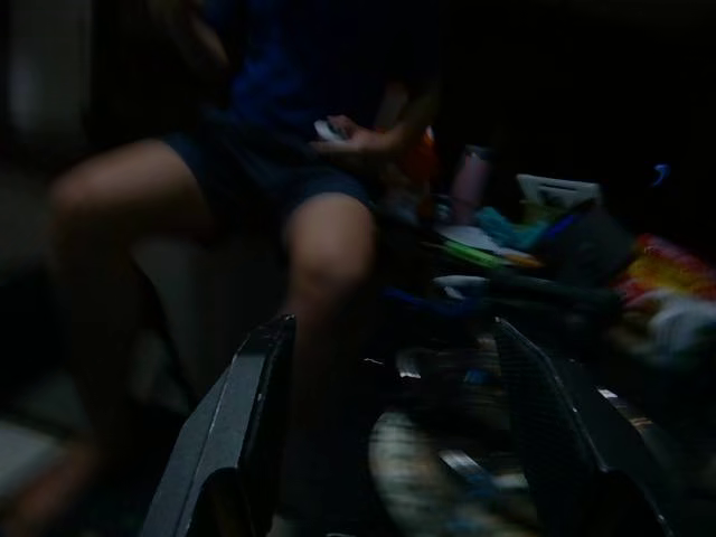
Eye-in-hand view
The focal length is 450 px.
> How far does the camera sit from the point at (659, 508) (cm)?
It's roughly 6.2 cm from the lens.
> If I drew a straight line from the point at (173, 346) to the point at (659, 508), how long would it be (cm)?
Looks like 105.1 cm.
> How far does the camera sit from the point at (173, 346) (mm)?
That's 1001 mm.
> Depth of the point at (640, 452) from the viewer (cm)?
It's about 7.1 cm away.
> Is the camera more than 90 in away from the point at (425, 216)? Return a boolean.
False
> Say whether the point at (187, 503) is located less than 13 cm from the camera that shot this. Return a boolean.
True
